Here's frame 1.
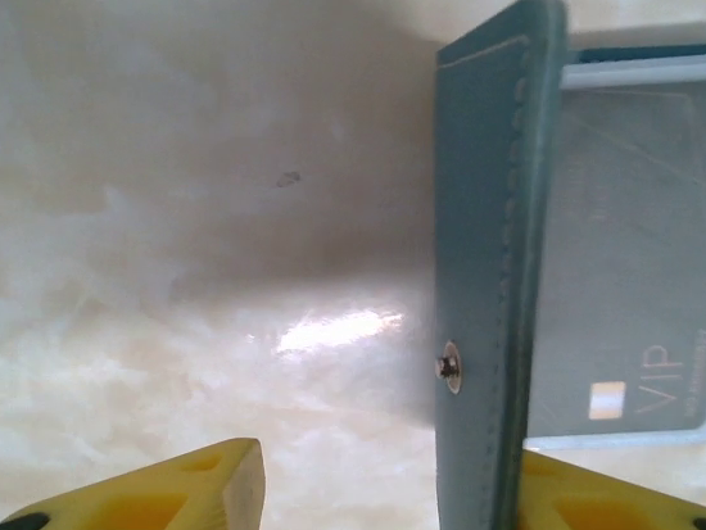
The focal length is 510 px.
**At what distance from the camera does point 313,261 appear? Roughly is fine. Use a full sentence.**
The estimated depth of point 313,261 from the camera is 132 mm.

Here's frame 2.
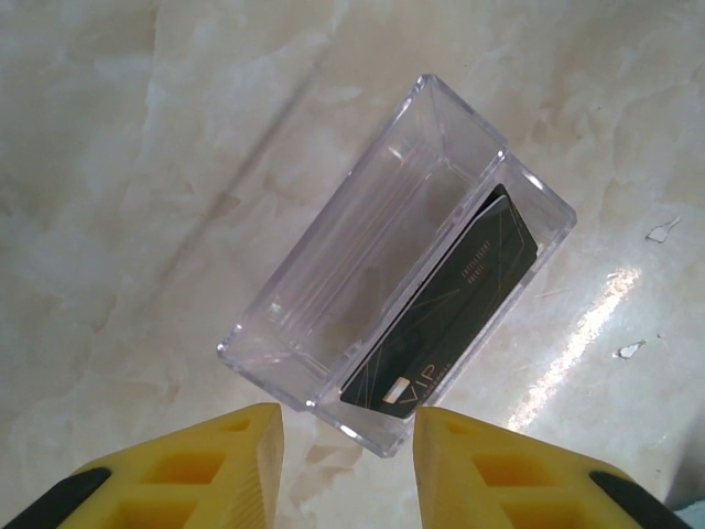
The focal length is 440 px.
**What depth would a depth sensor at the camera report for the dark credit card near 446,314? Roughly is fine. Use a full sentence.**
From the viewpoint of this photo, the dark credit card near 446,314 is 153 mm away.

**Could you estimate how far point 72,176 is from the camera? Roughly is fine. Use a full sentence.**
Point 72,176 lies at roughly 188 mm from the camera.

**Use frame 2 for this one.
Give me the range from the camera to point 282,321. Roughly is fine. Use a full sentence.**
Point 282,321 lies at roughly 189 mm from the camera.

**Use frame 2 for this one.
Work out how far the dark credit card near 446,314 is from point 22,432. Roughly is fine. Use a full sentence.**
Point 22,432 lies at a distance from the dark credit card near 446,314 of about 195 mm.

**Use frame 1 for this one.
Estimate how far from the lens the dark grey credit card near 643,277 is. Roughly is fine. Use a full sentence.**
Along the camera's viewing axis, the dark grey credit card near 643,277 is 116 mm out.

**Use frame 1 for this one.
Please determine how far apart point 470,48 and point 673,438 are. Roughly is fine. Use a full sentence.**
The distance of point 470,48 from point 673,438 is about 118 mm.

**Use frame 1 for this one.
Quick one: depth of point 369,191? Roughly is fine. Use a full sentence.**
From the look of it, point 369,191 is 126 mm from the camera.

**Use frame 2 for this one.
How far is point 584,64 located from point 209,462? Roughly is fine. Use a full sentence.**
The real-world distance between point 584,64 and point 209,462 is approximately 203 mm.

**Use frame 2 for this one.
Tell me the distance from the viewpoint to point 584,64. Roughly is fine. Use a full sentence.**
Measured from the camera, point 584,64 is 181 mm away.

